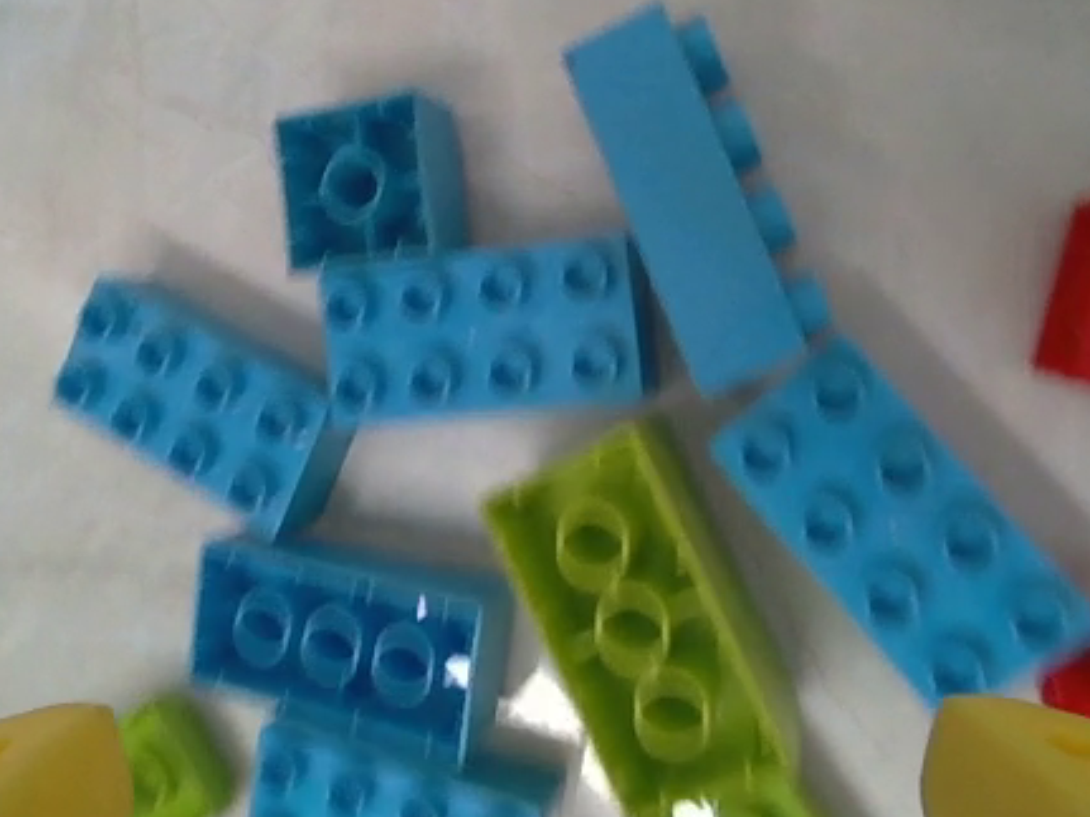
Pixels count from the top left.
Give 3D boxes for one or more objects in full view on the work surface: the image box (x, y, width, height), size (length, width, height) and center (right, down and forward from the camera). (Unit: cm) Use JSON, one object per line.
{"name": "blue toy brick", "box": [276, 91, 192, 180], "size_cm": [3.3, 3.1, 2.3], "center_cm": [-3.3, -4.5, 20.1]}
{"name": "blue toy brick", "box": [56, 278, 296, 261], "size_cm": [6.5, 3.4, 2.3], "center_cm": [-7.2, -0.2, 21.6]}

